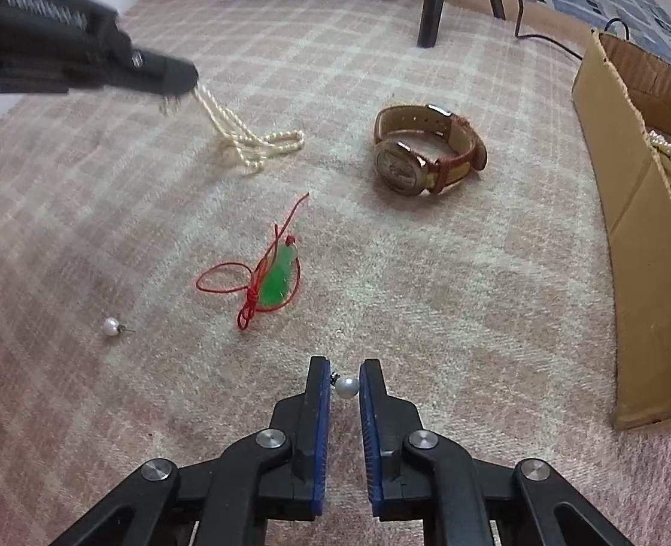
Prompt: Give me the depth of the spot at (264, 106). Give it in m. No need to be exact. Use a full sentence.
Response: The distance between the lens and the spot at (264, 106) is 0.23 m.

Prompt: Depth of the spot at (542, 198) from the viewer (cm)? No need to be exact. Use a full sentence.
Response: The distance between the lens and the spot at (542, 198) is 18 cm.

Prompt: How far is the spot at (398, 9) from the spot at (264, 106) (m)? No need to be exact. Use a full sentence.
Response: distance from the spot at (398, 9) to the spot at (264, 106) is roughly 0.21 m

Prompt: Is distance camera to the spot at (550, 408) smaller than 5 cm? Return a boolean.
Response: False

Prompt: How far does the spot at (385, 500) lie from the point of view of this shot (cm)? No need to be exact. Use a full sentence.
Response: The spot at (385, 500) appears at a camera distance of 6 cm.

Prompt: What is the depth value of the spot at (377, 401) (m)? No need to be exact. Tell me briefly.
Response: The depth of the spot at (377, 401) is 0.09 m.

